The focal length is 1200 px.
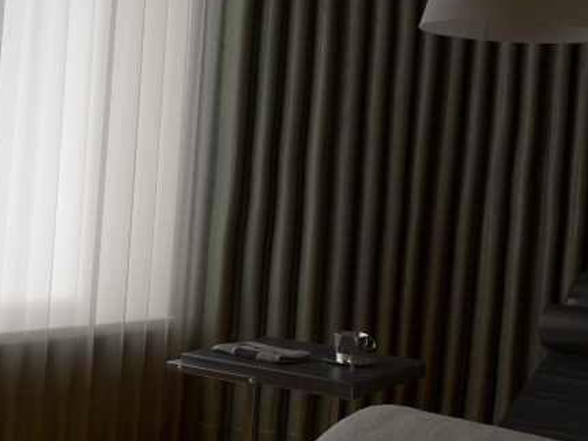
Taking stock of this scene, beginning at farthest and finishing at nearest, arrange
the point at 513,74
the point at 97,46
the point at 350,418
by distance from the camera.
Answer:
the point at 513,74 > the point at 97,46 > the point at 350,418

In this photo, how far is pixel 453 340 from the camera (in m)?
4.40

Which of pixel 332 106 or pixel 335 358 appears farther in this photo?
pixel 332 106

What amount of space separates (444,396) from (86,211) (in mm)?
1522

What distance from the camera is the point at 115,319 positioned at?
391 cm

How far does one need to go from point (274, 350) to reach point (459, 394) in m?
1.36

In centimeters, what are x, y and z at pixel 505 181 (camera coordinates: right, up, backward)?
(77, 14, -443)

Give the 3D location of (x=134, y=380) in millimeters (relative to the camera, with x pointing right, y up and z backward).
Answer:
(-535, -533, -4007)

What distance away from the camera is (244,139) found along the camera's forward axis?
13.7ft

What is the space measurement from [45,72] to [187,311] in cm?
103

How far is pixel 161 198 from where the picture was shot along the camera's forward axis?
4068mm

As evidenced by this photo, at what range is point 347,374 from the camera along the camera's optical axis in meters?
3.16

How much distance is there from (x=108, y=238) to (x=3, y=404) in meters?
0.64

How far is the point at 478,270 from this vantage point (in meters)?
4.41

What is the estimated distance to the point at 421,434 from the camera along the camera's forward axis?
2641 mm

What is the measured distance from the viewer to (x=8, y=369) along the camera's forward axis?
357 centimetres

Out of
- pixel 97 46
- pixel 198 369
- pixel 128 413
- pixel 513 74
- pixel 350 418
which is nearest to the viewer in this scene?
pixel 350 418

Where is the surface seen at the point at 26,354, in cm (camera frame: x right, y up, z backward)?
(-82, -41, -365)

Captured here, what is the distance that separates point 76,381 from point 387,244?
120cm

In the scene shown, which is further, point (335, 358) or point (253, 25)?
point (253, 25)

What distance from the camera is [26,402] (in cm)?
366

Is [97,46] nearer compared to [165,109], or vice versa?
[97,46]

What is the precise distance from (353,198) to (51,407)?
1270mm
